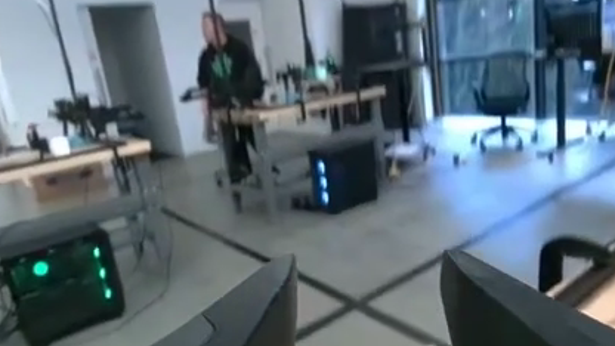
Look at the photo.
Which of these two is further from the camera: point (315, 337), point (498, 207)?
My answer is point (498, 207).
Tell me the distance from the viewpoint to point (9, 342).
The depth is 2.29 m.
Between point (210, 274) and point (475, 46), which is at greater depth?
Probably point (475, 46).
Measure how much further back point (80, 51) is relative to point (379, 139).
Roughly 1.23 m farther from the camera.
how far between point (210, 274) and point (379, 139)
Straight line: 1.59 m.
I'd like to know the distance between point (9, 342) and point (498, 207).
Roughly 2.90 m in a straight line.
